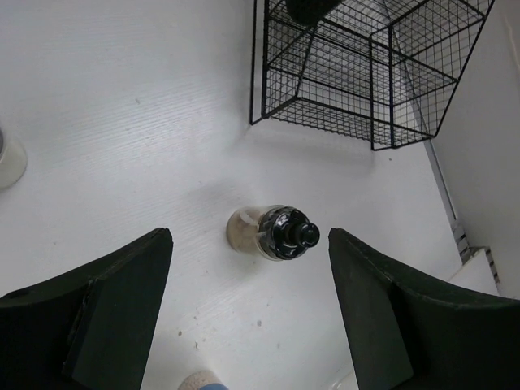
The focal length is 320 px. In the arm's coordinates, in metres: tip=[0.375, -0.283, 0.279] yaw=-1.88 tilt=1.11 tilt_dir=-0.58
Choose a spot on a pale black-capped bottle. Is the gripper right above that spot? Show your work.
Pale black-capped bottle: at (277, 231)
Going straight down, the gripper lands at: (155, 242)
Error right in the picture ~ 0.104 m
Error up in the picture ~ 0.009 m
Picture right, in the arm's axes = (cos(yaw), sin(yaw)) = (cos(-1.88), sin(-1.88)) = (-0.304, -0.953)
Picture up, in the arm's axes = (-sin(yaw), cos(yaw)) = (0.953, -0.304)
Move = error right * picture right + error up * picture up = 0.104 * (-0.304, -0.953) + 0.009 * (0.953, -0.304) = (-0.023, -0.102) m
Target = tip + move = (0.375, -0.283) + (-0.023, -0.102) = (0.352, -0.385) m
Distance to move = sqrt((-0.023)**2 + (-0.102)**2) = 0.105 m
Lined up (within 0.02 m)? 0.105 >= 0.02, so no
